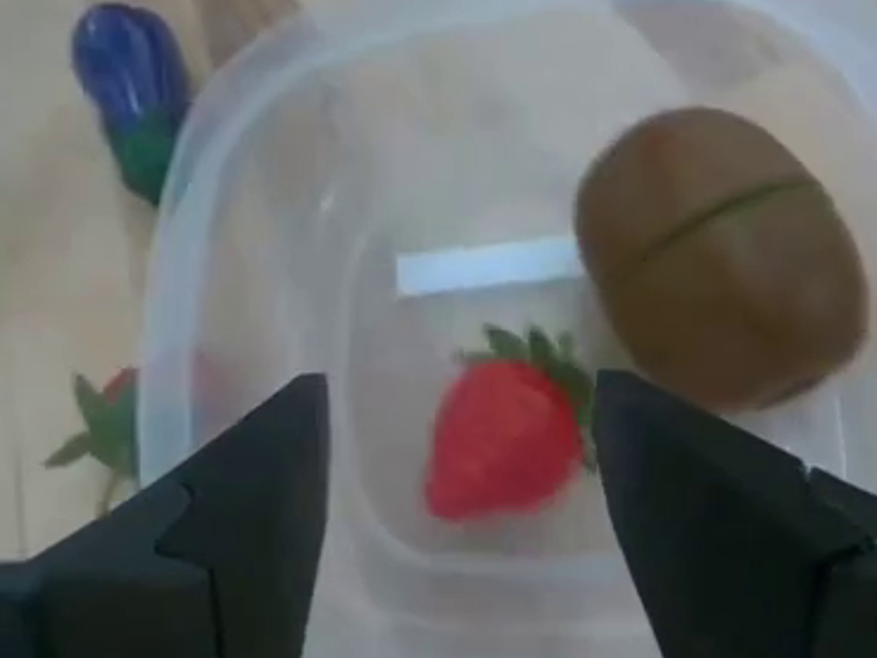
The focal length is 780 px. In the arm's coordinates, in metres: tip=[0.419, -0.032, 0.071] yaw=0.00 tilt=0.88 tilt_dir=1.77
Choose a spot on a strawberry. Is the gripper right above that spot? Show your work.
Strawberry: at (516, 405)
Where the gripper would land: (501, 481)
Gap right in the image ≈ 0.005 m
Gap up in the image ≈ 0.014 m
Image right, in the arm's axes = (cos(yaw), sin(yaw)) = (cos(0.00), sin(0.00)) = (1.000, 0.000)
Image up, in the arm's axes = (-sin(yaw), cos(yaw)) = (0.000, 1.000)
Move = gap right × image right + gap up × image up = 0.005 × (1.000, 0.000) + 0.014 × (0.000, 1.000) = (0.005, 0.014) m
New position = tip + move = (0.419, -0.032) + (0.005, 0.014) = (0.424, -0.018) m
Distance to move = √(0.005² + 0.014²) = 0.015 m
Lined up (within 0.02 m)? 0.015 < 0.02, so yes
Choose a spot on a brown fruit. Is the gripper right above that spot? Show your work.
Brown fruit: at (723, 264)
Where the gripper would land: (501, 481)
Gap right in the image ≈ 0.046 m
Gap up in the image ≈ 0.035 m
Image right, in the arm's axes = (cos(yaw), sin(yaw)) = (cos(0.00), sin(0.00)) = (1.000, 0.000)
Image up, in the arm's axes = (-sin(yaw), cos(yaw)) = (0.000, 1.000)
Move = gap right × image right + gap up × image up = 0.046 × (1.000, 0.000) + 0.035 × (0.000, 1.000) = (0.046, 0.035) m
New position = tip + move = (0.419, -0.032) + (0.046, 0.035) = (0.465, 0.003) m
Distance to move = √(0.046² + 0.035²) = 0.058 m
Lined up (within 0.02 m)? 0.058 ≥ 0.02, so no
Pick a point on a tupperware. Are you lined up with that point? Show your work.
Tupperware: at (400, 129)
Where the gripper would land: (501, 481)
Gap right in the image ≈ -0.027 m
Gap up in the image ≈ 0.118 m
Image right, in the arm's axes = (cos(yaw), sin(yaw)) = (cos(0.00), sin(0.00)) = (1.000, 0.000)
Image up, in the arm's axes = (-sin(yaw), cos(yaw)) = (0.000, 1.000)
Move = gap right × image right + gap up × image up = -0.027 × (1.000, 0.000) + 0.118 × (0.000, 1.000) = (-0.027, 0.118) m
New position = tip + move = (0.419, -0.032) + (-0.027, 0.118) = (0.392, 0.086) m
Distance to move = √((-0.027)² + 0.118²) = 0.121 m
Lined up (within 0.02 m)? 0.121 ≥ 0.02, so no
